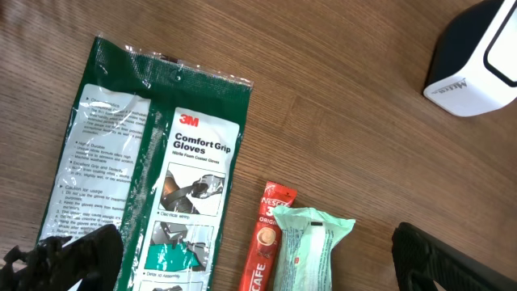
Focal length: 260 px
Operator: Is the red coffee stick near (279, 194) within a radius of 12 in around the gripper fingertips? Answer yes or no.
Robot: yes
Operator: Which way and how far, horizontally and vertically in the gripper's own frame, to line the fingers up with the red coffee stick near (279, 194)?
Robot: right 0.8 in, down 3.1 in
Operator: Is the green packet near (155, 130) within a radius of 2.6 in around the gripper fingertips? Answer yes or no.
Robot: no
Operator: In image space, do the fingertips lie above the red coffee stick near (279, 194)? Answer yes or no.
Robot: no
